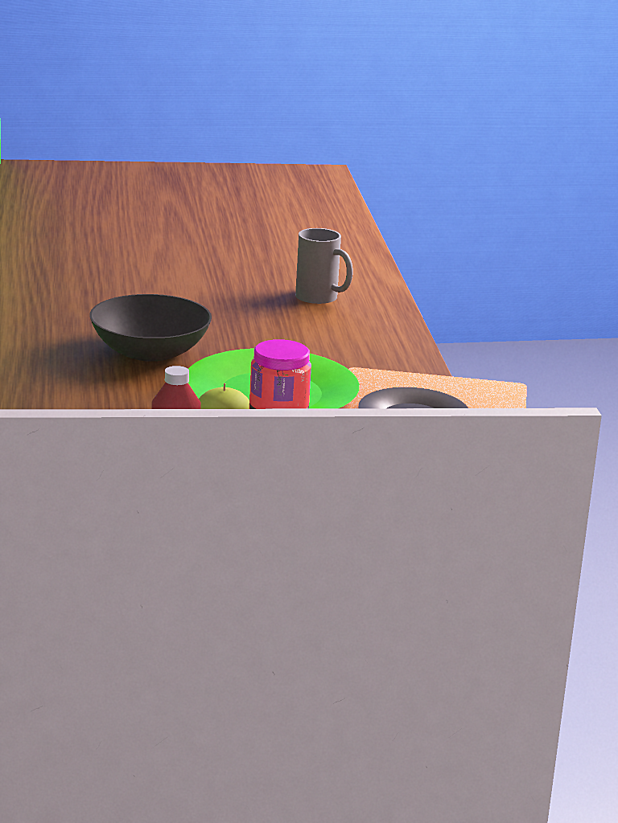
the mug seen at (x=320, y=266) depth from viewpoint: 2.79 m
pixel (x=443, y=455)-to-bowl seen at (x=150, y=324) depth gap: 0.77 m
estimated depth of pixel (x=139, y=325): 2.65 m
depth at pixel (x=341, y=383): 2.49 m
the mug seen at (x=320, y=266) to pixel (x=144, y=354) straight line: 0.40 m
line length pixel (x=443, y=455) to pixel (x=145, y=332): 0.87 m
